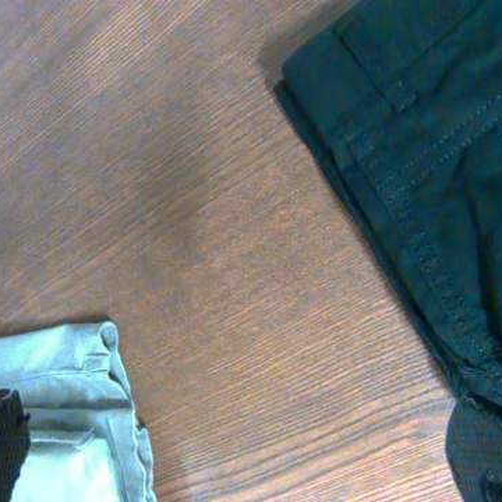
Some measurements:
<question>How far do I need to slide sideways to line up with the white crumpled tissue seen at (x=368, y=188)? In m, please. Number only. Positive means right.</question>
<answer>not visible</answer>
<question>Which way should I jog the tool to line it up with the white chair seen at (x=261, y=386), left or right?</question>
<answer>not in this picture</answer>
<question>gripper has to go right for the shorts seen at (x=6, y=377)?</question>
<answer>no</answer>
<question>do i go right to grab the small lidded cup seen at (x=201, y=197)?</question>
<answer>not visible</answer>
